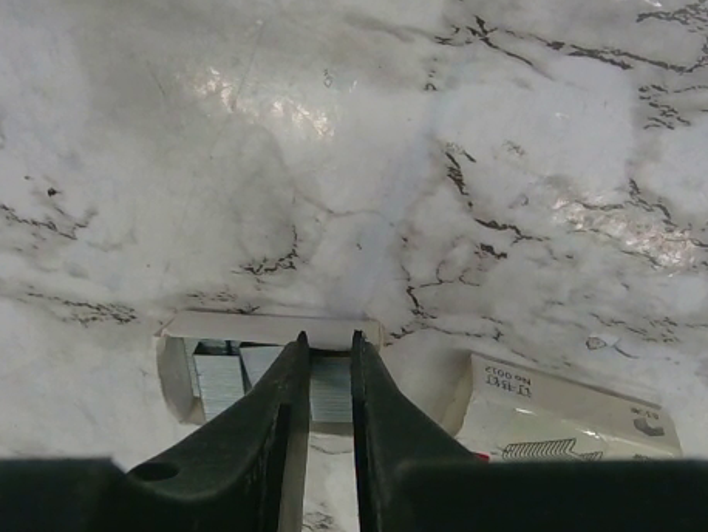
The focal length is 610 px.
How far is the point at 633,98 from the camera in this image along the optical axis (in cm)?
12.2

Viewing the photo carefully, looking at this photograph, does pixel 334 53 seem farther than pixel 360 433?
Yes

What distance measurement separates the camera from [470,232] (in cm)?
14.2

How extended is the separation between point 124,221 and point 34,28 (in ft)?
0.155

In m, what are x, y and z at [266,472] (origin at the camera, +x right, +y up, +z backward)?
(-0.011, -0.026, -0.077)

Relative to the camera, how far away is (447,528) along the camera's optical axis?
0.103ft

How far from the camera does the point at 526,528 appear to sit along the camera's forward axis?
0.103ft

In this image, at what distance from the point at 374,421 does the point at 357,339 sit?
56mm

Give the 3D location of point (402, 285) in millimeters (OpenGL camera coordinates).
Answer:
(12, -5, -151)

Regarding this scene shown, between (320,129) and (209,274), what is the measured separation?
5.0 cm

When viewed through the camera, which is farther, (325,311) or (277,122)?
(325,311)

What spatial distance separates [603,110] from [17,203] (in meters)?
0.141

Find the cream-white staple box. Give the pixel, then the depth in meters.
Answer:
(561, 419), 0.146 meters

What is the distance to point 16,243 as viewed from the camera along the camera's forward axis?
0.528ft

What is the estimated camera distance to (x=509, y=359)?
6.22 inches

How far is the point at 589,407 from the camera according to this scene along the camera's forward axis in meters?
0.151

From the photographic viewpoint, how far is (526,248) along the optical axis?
14.2 centimetres

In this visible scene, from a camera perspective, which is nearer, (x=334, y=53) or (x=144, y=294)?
(x=334, y=53)
